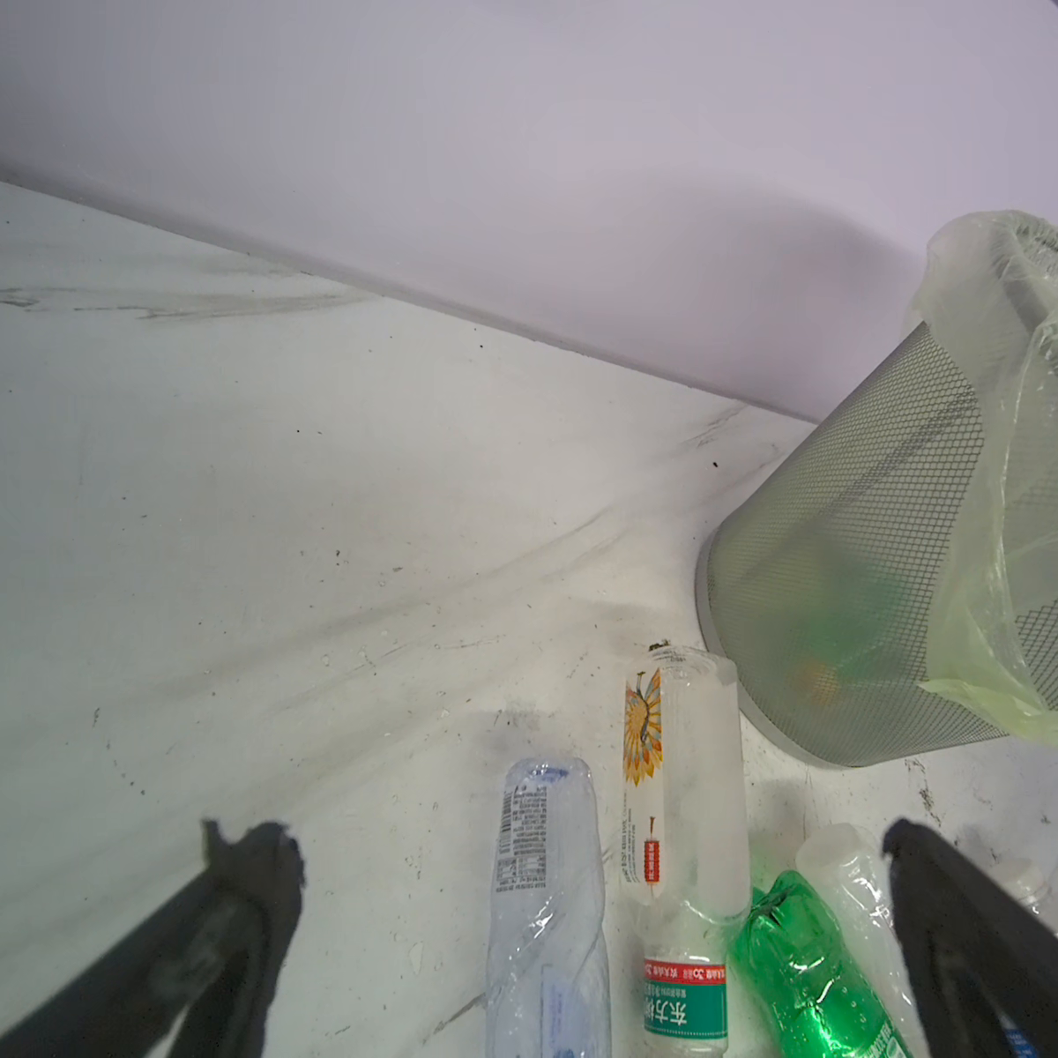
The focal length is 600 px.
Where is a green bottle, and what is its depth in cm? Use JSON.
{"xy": [793, 960], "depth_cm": 32.1}
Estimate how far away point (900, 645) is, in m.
0.331
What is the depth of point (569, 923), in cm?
27.5
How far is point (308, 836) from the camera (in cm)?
28.3
